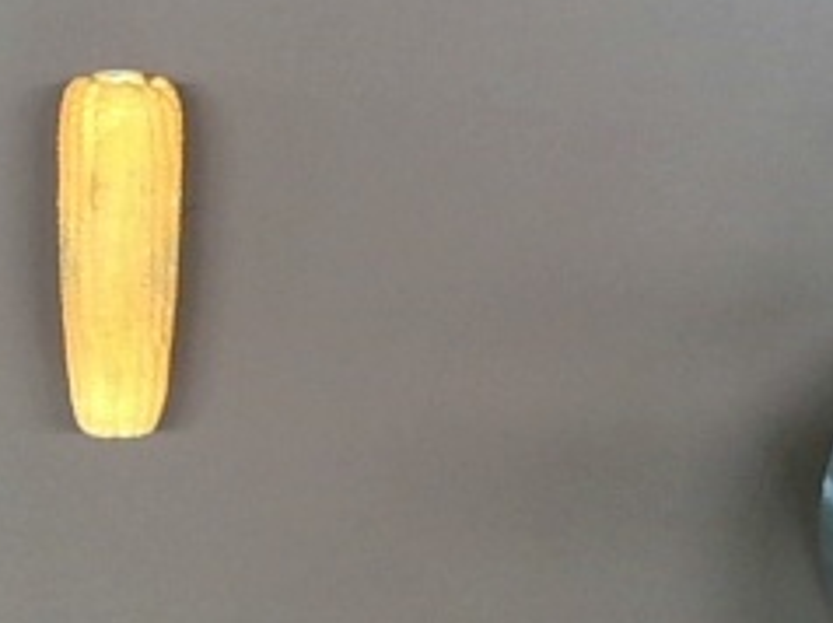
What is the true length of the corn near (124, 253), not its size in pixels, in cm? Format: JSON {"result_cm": 15.6}
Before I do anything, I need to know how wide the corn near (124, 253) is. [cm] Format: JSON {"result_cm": 5.2}
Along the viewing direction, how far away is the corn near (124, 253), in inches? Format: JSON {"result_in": 21.8}
